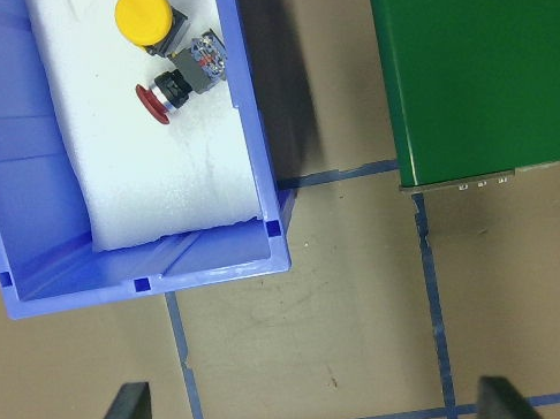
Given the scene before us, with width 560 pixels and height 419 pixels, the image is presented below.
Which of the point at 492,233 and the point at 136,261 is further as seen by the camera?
the point at 492,233

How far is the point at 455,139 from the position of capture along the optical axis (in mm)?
397

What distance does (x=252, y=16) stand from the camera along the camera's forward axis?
45.1 cm

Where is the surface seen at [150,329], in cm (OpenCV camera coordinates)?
(-12.4, 11.5, 51.1)

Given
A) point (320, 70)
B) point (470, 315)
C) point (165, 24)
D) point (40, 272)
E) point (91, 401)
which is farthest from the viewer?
point (91, 401)

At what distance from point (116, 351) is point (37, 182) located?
19.3 cm

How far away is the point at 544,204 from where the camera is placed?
462mm

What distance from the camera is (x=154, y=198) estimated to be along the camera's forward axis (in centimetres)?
45.4

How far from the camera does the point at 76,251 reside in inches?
17.63

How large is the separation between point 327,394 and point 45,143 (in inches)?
13.36

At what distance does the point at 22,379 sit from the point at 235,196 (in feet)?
0.974

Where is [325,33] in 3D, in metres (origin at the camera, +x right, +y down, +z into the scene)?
(0.038, -0.149, 0.449)

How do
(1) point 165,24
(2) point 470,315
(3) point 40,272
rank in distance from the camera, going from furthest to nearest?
(2) point 470,315 > (3) point 40,272 > (1) point 165,24

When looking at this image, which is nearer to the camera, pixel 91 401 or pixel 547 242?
pixel 547 242

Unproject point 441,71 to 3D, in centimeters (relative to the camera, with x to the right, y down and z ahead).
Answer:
(11.8, -10.0, 38.8)

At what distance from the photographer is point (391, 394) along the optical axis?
505 millimetres

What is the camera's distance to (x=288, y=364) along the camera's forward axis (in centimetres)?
50.7

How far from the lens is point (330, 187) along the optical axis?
0.473 metres

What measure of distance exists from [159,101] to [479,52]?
9.60 inches

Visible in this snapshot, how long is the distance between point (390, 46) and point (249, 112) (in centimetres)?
12.3

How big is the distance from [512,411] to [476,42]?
0.319 m

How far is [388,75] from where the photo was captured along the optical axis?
0.394 meters

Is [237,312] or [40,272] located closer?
[40,272]
